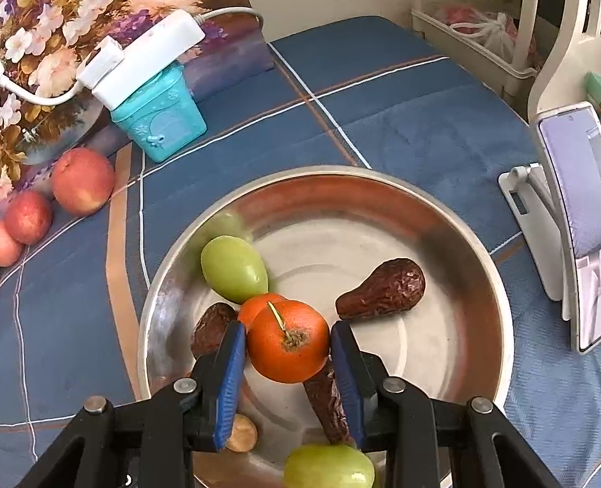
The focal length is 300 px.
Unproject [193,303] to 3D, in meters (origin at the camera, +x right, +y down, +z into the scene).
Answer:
(-0.075, 0.042, 0.199)

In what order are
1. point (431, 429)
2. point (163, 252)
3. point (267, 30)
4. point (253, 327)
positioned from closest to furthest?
point (431, 429), point (253, 327), point (163, 252), point (267, 30)

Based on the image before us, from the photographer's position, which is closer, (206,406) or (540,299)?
(206,406)

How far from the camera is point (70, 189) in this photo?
0.24m

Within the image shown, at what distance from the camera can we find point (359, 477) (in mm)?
114

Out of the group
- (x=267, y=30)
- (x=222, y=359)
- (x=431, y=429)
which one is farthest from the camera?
(x=267, y=30)

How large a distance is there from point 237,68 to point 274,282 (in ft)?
0.85

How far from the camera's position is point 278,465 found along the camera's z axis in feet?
0.48

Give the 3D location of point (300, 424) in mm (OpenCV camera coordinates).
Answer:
(1, 109, 159)

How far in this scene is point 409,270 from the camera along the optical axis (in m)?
0.16

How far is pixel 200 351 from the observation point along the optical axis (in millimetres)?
165

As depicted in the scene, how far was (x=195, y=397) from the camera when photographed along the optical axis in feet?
0.23

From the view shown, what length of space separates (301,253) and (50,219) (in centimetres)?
34.1

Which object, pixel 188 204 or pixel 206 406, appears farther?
pixel 188 204

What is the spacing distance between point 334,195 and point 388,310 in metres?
0.08

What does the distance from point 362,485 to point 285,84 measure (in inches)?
13.83

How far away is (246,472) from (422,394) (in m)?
0.14

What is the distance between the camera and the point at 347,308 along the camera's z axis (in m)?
0.17

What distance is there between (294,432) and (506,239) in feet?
0.64

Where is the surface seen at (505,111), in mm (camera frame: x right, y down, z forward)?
(206, -133, 227)

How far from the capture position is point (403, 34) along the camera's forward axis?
1.023ft

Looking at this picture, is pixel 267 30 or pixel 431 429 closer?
pixel 431 429

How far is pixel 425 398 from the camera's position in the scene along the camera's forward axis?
0.07m
